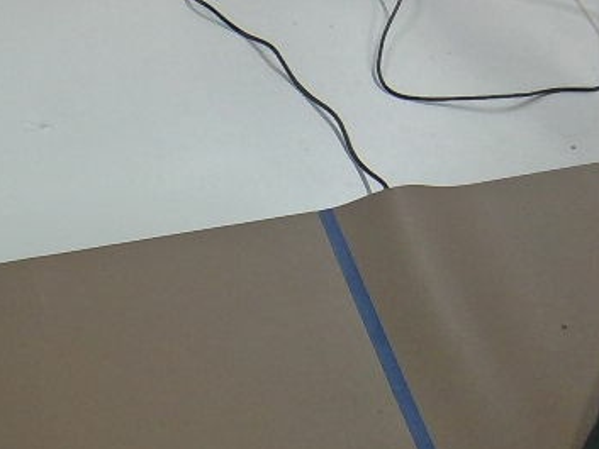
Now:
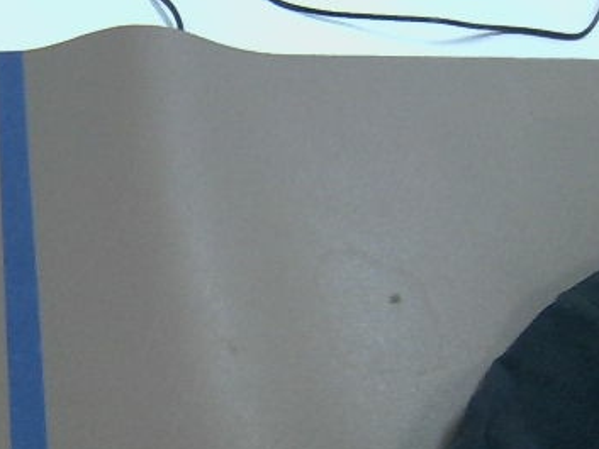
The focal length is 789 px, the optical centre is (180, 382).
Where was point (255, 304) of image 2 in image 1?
[496, 341]
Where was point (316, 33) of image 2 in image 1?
[431, 115]
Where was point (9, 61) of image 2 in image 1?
[328, 216]
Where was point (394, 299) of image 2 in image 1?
[563, 327]
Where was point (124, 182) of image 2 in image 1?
[411, 280]
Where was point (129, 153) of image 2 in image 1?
[408, 263]
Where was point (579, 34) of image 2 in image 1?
out of view
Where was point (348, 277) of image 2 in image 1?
[537, 318]
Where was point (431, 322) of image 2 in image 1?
[584, 338]
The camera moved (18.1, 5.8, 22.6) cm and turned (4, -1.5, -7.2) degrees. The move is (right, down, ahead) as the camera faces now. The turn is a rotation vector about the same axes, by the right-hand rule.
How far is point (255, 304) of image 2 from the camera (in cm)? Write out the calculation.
Match in image 1: (496, 341)
Lens distortion: small
With the camera's turn undone = (496, 341) rotated by (-4, 1.5, 7.2) degrees = (520, 438)
Disparity in x = 520 - 255 = 265 px
Pixels from centre = 520 - 180 = 340 px
Depth = (focal length * move right - pixels from centre * move ahead) / disparity = (789 * 18.1 - 340 * 22.6) / 265 = (14280.9 - 7684) / 265 = 6596.9 / 265 = 24.9 cm
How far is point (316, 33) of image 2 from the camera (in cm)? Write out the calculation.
Match in image 1: (431, 115)
Lens distortion: small
With the camera's turn undone = (431, 115) rotated by (-4, 1.5, 7.2) degrees = (477, 207)
Disparity in y = 207 - 33 = 174 px
Pixels from centre = 207 - 382 = -175 px
Depth = (focal length * move down - pixels from centre * move ahead) / disparity = (789 * 5.8 - (-175) * 22.6) / 174 = (4576.2 - (-3955)) / 174 = 8531.2 / 174 = 49.0 cm
